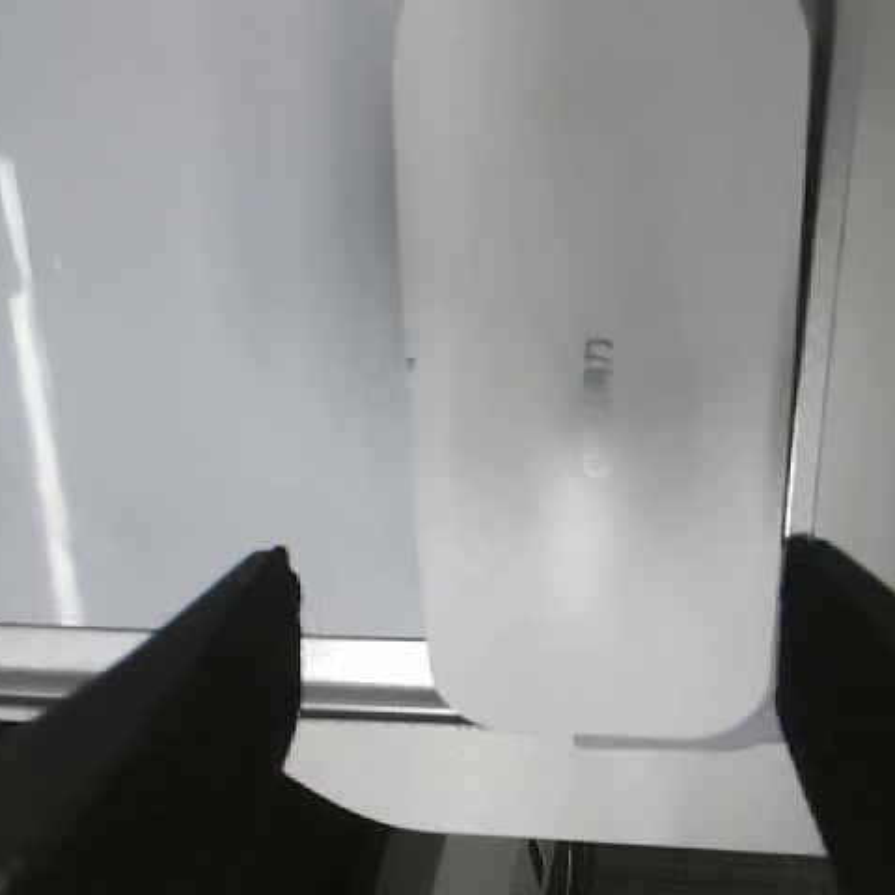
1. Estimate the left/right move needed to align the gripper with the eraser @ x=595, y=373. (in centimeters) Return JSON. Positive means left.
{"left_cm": -1.2}
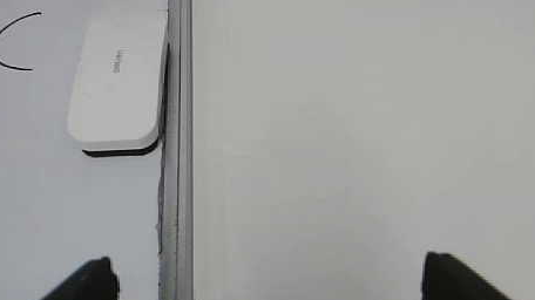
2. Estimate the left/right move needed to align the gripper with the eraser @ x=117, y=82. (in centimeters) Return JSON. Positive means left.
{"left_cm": 9.9}
